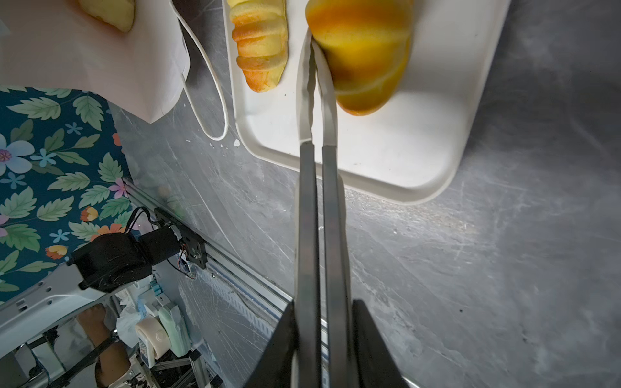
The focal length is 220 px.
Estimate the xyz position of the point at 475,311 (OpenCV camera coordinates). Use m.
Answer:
(0.118, 0.092, 0.171)

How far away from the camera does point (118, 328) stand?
75.9 cm

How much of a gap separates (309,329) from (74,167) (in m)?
0.805

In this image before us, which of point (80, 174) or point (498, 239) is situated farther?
point (80, 174)

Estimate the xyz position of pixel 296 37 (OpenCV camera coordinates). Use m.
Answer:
(-0.024, -0.118, 0.183)

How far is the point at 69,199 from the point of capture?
22.07 inches

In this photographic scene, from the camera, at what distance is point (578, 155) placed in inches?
4.51

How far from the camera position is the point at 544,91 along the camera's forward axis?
11.4cm

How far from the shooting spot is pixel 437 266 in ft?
0.582

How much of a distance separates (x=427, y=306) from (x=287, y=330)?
168 millimetres

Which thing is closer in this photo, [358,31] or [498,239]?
[358,31]

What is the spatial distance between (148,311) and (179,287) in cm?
23.8

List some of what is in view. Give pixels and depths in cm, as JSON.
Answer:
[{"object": "croissant", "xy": [362, 50], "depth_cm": 11.5}, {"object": "white tray", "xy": [386, 157], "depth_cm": 17.1}]

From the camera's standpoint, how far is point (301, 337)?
2.70 inches

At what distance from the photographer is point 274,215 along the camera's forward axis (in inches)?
10.99

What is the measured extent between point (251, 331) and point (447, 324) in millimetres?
369

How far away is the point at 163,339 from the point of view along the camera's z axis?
0.672m

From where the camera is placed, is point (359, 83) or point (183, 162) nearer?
point (359, 83)
